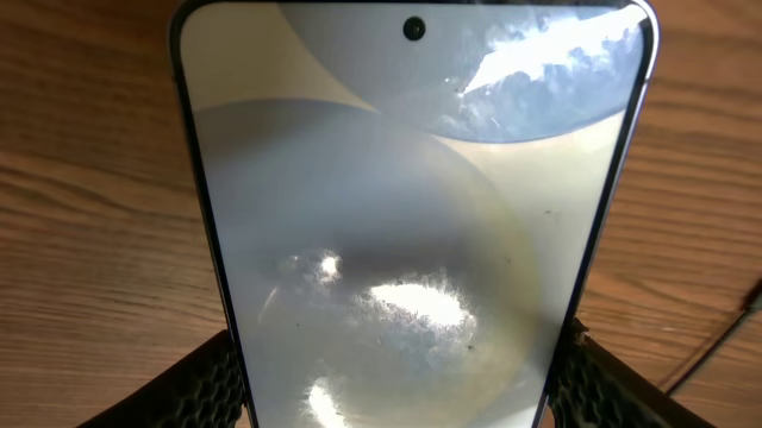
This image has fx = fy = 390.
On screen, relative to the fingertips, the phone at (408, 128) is higher.
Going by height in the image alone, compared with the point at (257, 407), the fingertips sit higher.
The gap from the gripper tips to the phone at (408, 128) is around 5.8 cm.
